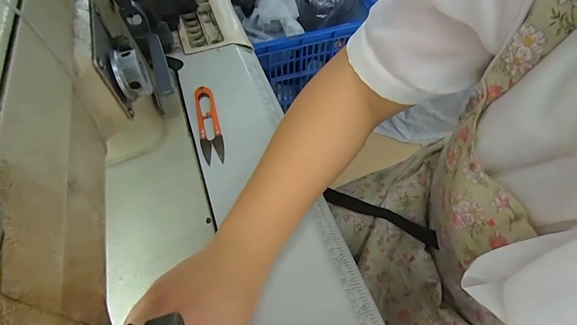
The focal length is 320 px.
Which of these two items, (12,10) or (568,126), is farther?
(568,126)

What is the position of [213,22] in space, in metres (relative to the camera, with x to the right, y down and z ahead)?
(-0.123, -0.228, 0.520)

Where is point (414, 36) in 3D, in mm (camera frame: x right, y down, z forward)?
(98, -98, 248)

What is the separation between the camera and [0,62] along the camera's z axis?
129 millimetres

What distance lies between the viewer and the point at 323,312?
0.939 feet

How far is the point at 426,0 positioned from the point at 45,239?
0.879ft

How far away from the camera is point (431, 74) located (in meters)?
0.257

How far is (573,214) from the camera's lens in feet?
0.602

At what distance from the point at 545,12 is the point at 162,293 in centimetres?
31.7

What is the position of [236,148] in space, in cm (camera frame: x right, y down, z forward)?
(-6.2, -1.7, 37.6)

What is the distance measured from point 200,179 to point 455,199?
0.255 meters

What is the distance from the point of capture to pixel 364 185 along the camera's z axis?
518 millimetres

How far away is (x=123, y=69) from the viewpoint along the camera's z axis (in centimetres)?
23.3

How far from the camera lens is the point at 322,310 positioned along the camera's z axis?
28.7cm

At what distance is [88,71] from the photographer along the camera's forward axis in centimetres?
20.8

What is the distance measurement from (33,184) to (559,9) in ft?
0.907

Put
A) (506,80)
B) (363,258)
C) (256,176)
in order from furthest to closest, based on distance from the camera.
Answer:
1. (363,258)
2. (256,176)
3. (506,80)

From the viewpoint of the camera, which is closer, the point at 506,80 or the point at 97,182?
the point at 97,182

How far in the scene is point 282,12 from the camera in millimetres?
675

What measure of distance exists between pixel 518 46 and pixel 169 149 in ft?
1.096

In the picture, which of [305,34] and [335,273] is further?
[305,34]

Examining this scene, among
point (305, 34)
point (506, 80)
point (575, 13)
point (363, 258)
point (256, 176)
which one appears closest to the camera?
point (575, 13)

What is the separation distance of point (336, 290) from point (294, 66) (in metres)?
0.596
